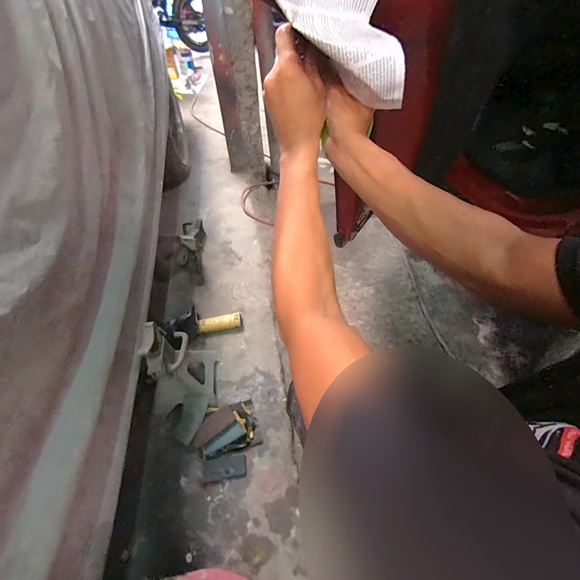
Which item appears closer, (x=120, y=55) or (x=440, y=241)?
(x=440, y=241)

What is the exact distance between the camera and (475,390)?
2.783ft

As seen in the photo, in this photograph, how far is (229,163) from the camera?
5.332ft

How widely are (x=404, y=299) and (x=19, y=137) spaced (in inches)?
45.03

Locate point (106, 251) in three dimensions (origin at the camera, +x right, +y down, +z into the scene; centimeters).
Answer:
(-42.5, -9.0, 61.0)

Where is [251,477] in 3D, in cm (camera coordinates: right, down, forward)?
(-9.7, 47.0, 66.1)

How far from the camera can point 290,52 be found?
28.7cm

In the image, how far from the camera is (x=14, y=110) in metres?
0.41

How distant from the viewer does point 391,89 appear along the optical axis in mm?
295

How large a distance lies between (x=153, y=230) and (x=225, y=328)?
39.6cm

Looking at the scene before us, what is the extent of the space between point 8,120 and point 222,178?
126.0 centimetres

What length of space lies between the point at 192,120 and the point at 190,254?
5.650 feet

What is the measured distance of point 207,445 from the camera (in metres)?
0.69

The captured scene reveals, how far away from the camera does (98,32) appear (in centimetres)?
73.6

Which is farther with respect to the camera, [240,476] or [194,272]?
[194,272]

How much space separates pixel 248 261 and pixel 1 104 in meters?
0.81

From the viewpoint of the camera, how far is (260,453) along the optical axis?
69.1 cm

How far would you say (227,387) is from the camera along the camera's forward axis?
2.598 ft

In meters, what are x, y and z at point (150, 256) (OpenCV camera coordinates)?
(-0.432, -0.104, 0.816)

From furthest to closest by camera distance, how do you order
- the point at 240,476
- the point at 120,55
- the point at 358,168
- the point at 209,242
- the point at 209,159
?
1. the point at 209,159
2. the point at 209,242
3. the point at 120,55
4. the point at 240,476
5. the point at 358,168

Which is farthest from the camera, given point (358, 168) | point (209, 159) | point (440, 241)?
point (209, 159)

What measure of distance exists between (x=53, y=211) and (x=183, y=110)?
7.563 feet

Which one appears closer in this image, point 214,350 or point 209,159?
point 214,350
